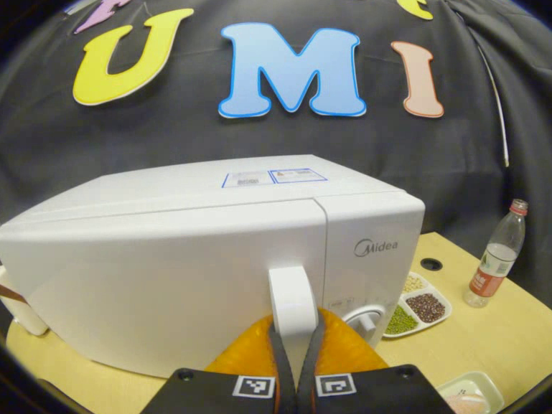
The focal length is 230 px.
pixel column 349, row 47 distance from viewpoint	43.9 centimeters
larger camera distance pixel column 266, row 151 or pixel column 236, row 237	pixel column 266, row 151
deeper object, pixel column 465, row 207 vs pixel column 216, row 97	pixel column 465, row 207
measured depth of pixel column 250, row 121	48.0 centimeters
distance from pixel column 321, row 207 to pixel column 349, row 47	58.9 centimeters
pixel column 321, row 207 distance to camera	13.2 centimeters
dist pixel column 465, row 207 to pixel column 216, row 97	83.7 centimeters
